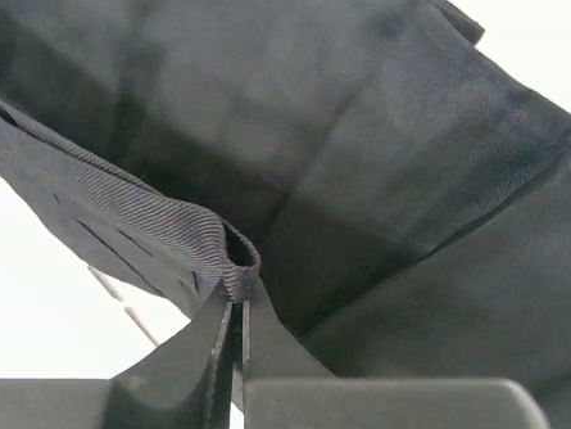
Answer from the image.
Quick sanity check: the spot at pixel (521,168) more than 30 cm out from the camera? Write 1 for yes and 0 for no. 0
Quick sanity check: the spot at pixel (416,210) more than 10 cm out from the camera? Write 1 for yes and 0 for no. 1
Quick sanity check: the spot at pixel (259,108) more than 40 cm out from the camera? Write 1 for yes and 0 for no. 0
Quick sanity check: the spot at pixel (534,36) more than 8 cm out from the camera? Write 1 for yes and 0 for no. 1
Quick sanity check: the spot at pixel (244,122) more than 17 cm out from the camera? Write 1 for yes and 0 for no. 1
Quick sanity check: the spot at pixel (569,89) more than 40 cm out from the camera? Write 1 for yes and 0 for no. 0
